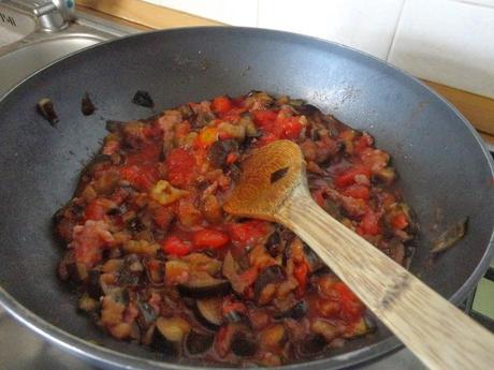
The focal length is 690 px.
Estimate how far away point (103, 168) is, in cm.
47.0
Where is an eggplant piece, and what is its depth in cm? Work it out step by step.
Position in the image: (204, 286)
Edge pixels: (177, 287), (231, 285)
Span in the image = √((231 − 177)² + (287 − 285)²) = 54 px
True span ≈ 3.1 cm
Distance = focal length × true span ÷ span in the image = 690 × 3.1 ÷ 54 = 39.6 cm
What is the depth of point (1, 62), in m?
0.548
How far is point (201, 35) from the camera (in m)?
0.508
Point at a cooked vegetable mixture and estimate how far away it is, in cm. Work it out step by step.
Position in the image: (213, 252)
Edge pixels: (64, 242), (409, 220)
Span in the image = √((409 − 64)² + (242 − 220)²) = 346 px
True span ≈ 21.5 cm
Distance = focal length × true span ÷ span in the image = 690 × 21.5 ÷ 346 = 42.9 cm
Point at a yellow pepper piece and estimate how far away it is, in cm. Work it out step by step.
Position in the image: (166, 193)
Edge pixels: (150, 191), (187, 194)
Span in the image = √((187 − 150)² + (194 − 191)²) = 37 px
True span ≈ 2.4 cm
Distance = focal length × true span ÷ span in the image = 690 × 2.4 ÷ 37 = 44.8 cm
